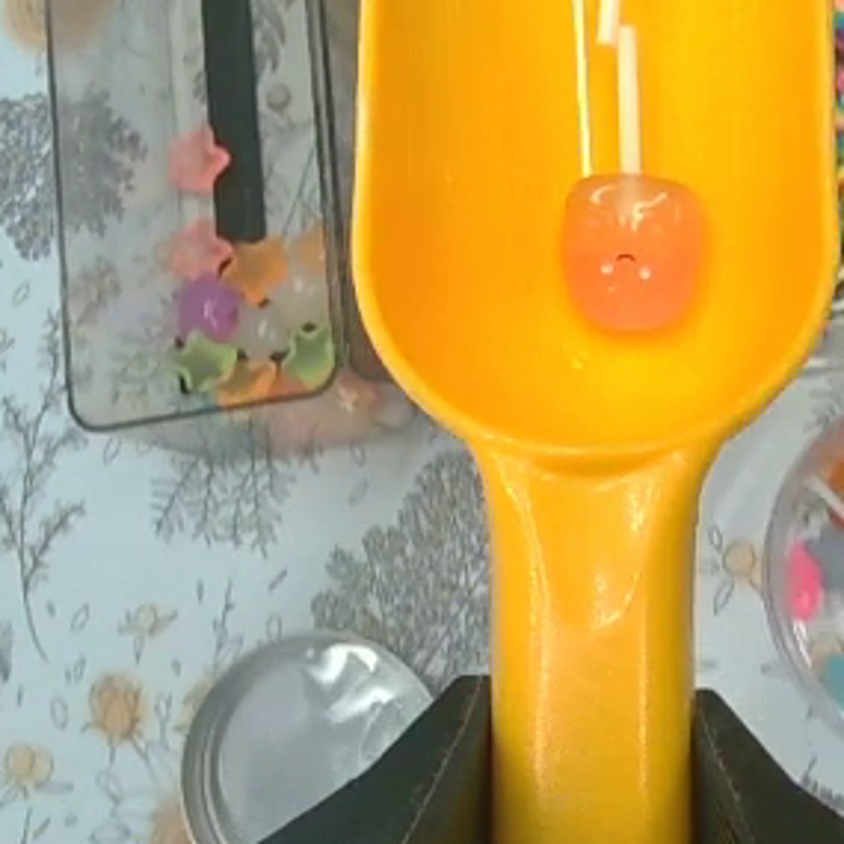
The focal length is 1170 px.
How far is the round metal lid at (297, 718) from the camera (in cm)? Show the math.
Real size ≈ 7.7 cm
Edge pixels: (185, 794), (392, 656)
Size in the image = sqrt((392 - 185)^2 + (794 - 656)^2) = 249 px
Depth = focal length * real size / size in the image = 1170 * 7.7 / 249 = 36.2 cm
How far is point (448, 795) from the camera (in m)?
0.104
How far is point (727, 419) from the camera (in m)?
0.127
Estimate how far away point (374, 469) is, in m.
0.354
